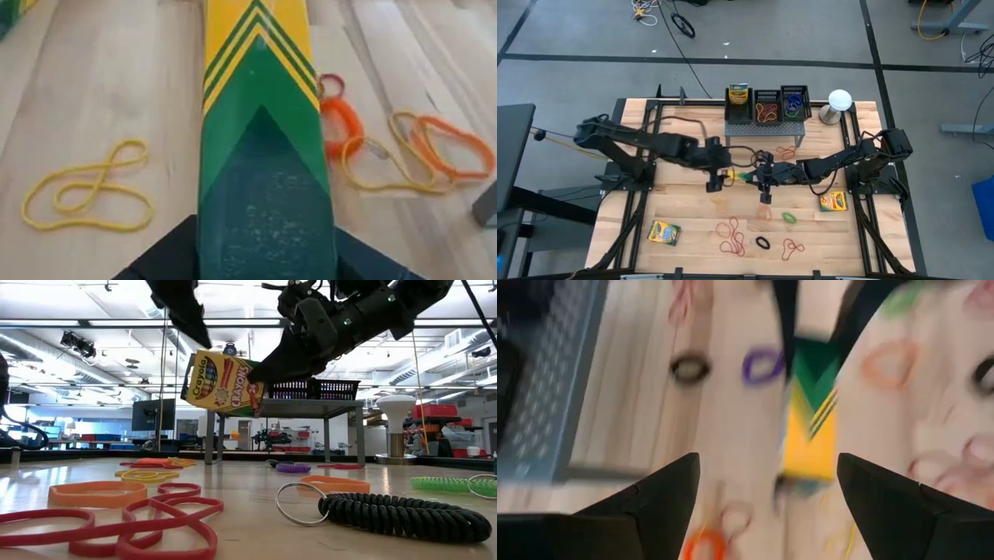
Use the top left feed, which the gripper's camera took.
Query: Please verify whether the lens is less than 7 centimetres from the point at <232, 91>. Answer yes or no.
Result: No.
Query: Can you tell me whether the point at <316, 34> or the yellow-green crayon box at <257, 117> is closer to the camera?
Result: The yellow-green crayon box at <257, 117>.
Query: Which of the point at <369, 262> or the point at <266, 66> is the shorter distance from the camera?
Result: The point at <369, 262>.
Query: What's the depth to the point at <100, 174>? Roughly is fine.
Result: 26 centimetres.
